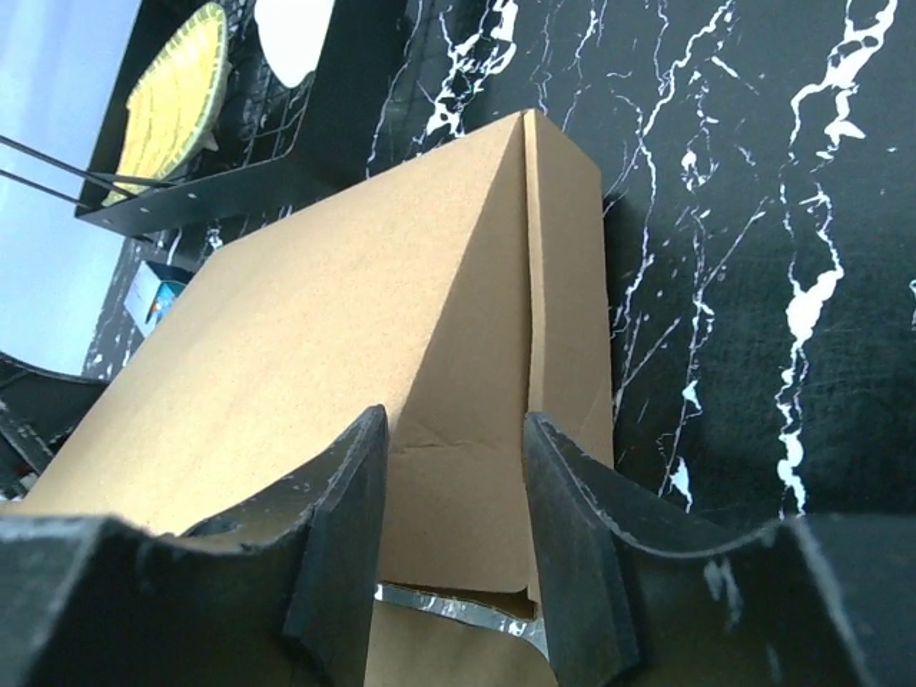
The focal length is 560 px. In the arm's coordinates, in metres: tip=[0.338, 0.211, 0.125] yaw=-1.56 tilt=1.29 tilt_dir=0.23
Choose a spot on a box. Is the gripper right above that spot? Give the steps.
Box: pixel (158, 285)
Where the gripper would land: (510, 436)
Gap right in the picture ≈ -0.375 m
Gap up in the picture ≈ 0.182 m
Picture right, in the arm's axes = (cos(yaw), sin(yaw)) = (cos(-1.56), sin(-1.56)) = (0.011, -1.000)
Picture up, in the arm's axes = (-sin(yaw), cos(yaw)) = (1.000, 0.011)
Move = gap right × picture right + gap up × picture up = -0.375 × (0.011, -1.000) + 0.182 × (1.000, 0.011) = (0.178, 0.377) m
New position = tip + move = (0.338, 0.211) + (0.178, 0.377) = (0.516, 0.588) m
Distance to move = √(0.178² + 0.377²) = 0.417 m
Lined up (within 0.02 m)? 0.417 ≥ 0.02, so no
